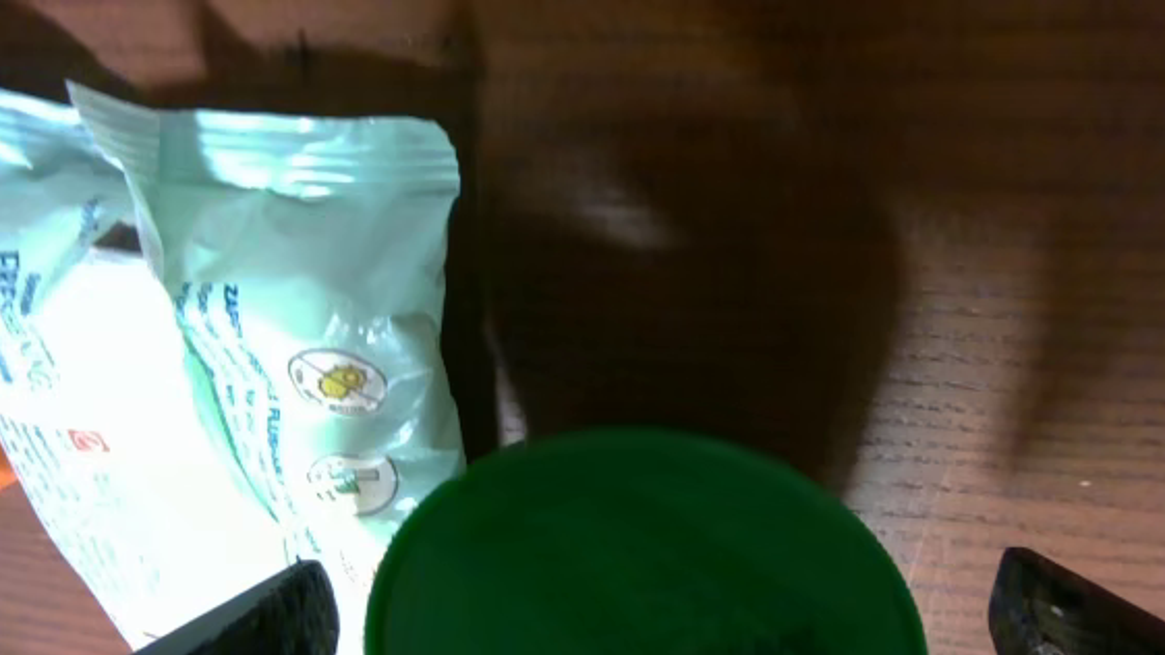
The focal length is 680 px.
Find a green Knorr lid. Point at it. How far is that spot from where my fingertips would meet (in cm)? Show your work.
Where the fingertips would meet: at (649, 617), depth ≈ 9.5 cm
Green Knorr lid: at (637, 593), depth ≈ 7.9 cm
Ahead = object depth − fingertip depth = 7.9 − 9.5 = -1.6 cm
Right of the fingertips ≈ -0.1 cm
Down from the fingertips ≈ -0.8 cm
Straight-line distance = √(ahead² + right² + down²) = √((-1.6)² + (-0.1)² + (-0.8)²) = 1.8 cm
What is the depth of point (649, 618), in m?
0.077
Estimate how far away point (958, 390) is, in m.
0.100
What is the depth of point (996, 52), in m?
0.079
